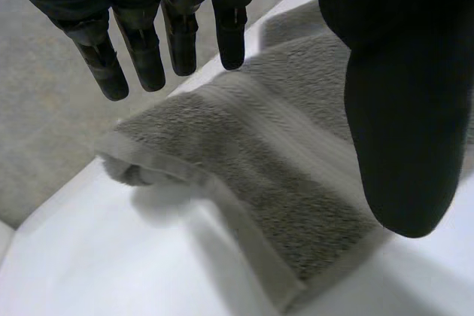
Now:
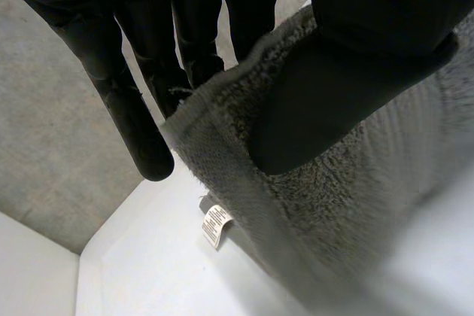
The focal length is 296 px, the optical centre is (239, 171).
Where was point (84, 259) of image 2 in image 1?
[18, 234]
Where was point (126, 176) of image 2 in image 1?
[74, 155]
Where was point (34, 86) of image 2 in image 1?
out of view
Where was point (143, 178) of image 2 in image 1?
[92, 159]
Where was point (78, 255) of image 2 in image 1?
[14, 230]
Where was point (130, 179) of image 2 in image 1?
[78, 159]
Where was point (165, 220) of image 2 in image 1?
[92, 205]
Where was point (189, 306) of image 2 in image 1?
[77, 295]
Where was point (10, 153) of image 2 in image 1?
out of view
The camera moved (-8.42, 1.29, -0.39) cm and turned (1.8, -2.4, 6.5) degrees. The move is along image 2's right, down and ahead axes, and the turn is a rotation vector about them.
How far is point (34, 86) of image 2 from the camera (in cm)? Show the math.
Same point in image 1: out of view, so can't triangulate
Depth by eye ~ 57.8 cm
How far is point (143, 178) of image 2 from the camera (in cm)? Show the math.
Same point in image 1: (92, 159)
Lens distortion: small
With the camera's turn undone = (92, 159) rotated by (-1.8, 2.4, -6.5) degrees = (107, 184)
Parallax in x = 107 - 143 = -36 px
Pixels from centre = 107 - 239 = -132 px
Depth = (focal length * move right - pixels from centre * move ahead) / parallax = (296 * (-8.42) - (-132) * (-0.39)) / (-36) = (-2492.32 - 51.48) / (-36) = -2543.8 / (-36) = 70.7 cm
